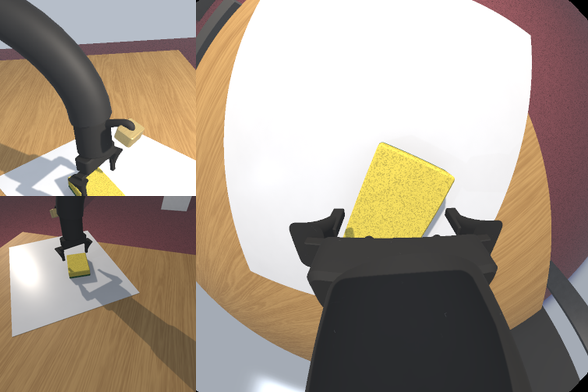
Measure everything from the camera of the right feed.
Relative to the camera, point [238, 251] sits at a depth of 20.4 centimetres.
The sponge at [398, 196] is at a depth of 14.3 centimetres.
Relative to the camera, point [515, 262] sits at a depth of 22.5 centimetres.
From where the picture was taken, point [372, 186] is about 13.9 centimetres away.
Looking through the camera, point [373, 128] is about 14.5 centimetres away.
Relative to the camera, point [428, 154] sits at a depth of 15.5 centimetres.
